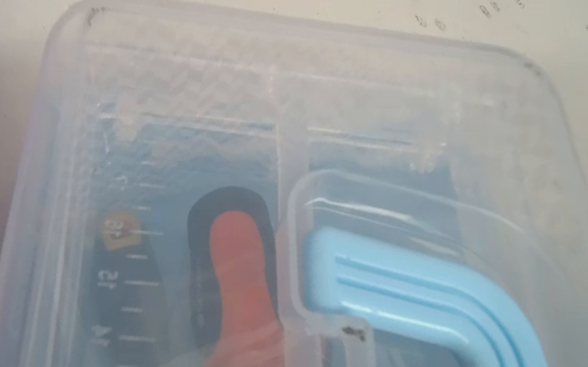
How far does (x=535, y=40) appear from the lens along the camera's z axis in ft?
1.31

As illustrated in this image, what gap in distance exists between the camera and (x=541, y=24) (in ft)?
1.35

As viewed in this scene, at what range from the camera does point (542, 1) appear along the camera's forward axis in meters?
0.42

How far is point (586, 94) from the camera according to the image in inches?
15.29
